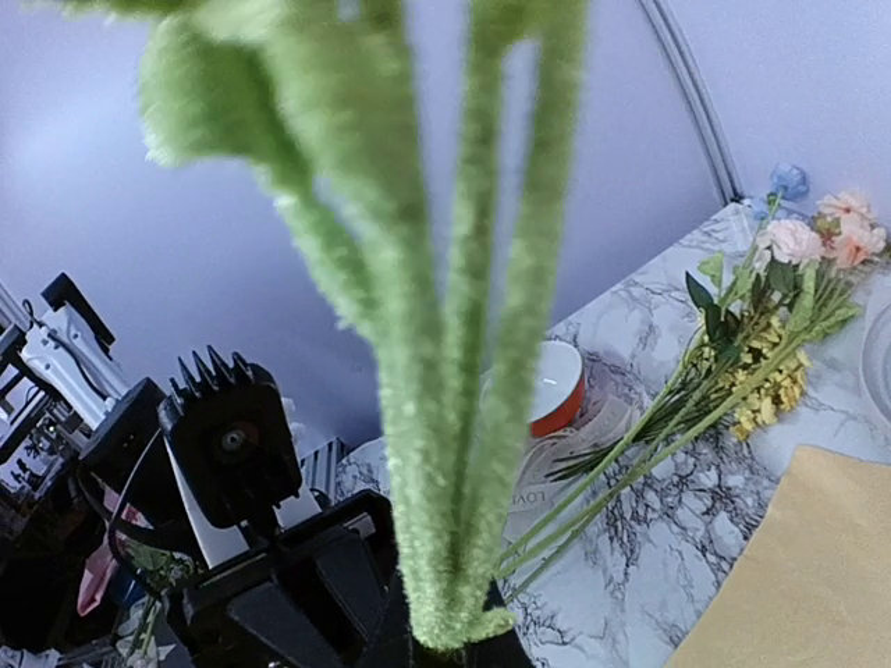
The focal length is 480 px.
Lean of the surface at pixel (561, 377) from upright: 86°
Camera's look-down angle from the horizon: 26°
